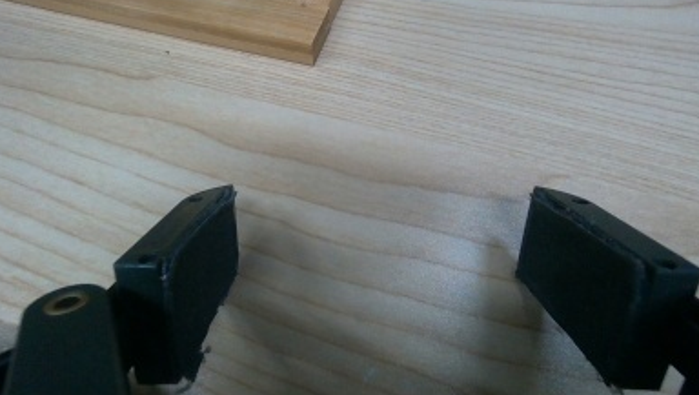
Of the pair pixel (48, 181) and pixel (687, 6), the one farther out is pixel (687, 6).
Pixel (577, 151) lies at roughly 123 millimetres from the camera.
The camera is separated from pixel (44, 8) by 146 millimetres.
Checking pixel (479, 355) against pixel (252, 104), the farther from the camera turns out to be pixel (252, 104).
The estimated depth of pixel (659, 164) from the camera is 121 millimetres.
The vector from pixel (48, 181) to pixel (659, 164) has a length of 183 millimetres.
The vector from pixel (577, 151) to pixel (687, 6) has a length of 91 millimetres.
